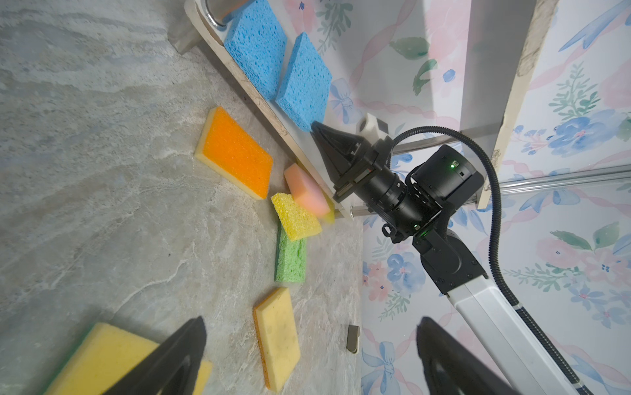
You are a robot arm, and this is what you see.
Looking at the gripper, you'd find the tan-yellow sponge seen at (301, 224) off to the left in this shot.
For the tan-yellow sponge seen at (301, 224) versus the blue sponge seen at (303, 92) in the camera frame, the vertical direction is down.
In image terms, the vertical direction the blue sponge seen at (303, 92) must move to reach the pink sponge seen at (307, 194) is down.
